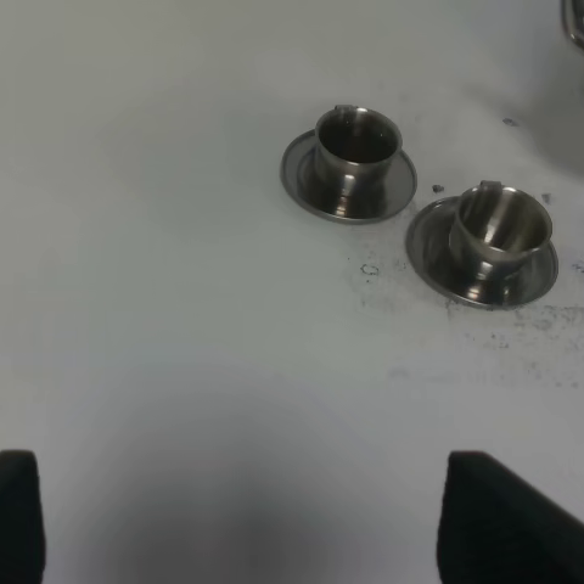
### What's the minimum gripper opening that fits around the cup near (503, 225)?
approx. 6 cm

